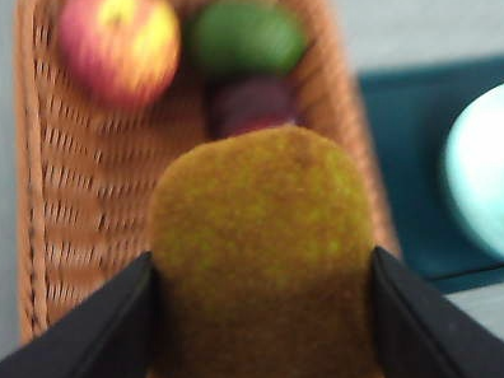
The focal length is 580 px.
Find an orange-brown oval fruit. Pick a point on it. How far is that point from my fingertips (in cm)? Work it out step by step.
Where the fingertips would meet: at (270, 266), depth ≈ 12.3 cm
Orange-brown oval fruit: at (260, 228), depth ≈ 10.9 cm
Forward = object depth − fingertip depth = 10.9 − 12.3 = -1.4 cm
Right of the fingertips ≈ -0.2 cm
Down from the fingertips ≈ -1.1 cm
Distance = √(forward² + right² + down²) = √((-1.4)² + (-0.2)² + (-1.1)²) = 1.8 cm
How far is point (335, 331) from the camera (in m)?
0.108
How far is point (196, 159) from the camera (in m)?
0.122
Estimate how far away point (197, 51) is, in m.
0.368
